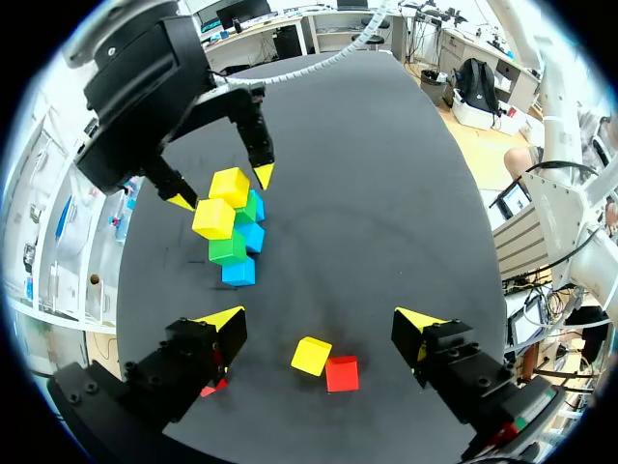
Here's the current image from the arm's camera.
Measured point to point, the loose yellow cube at (311, 354) and the red cube at (341, 372) are 34 mm apart.
The red cube at (341, 372) is at a depth of 159 mm.
The distance from the camera to the loose yellow cube at (311, 354) is 169 mm.
The spot at (303, 204) is at a depth of 259 mm.
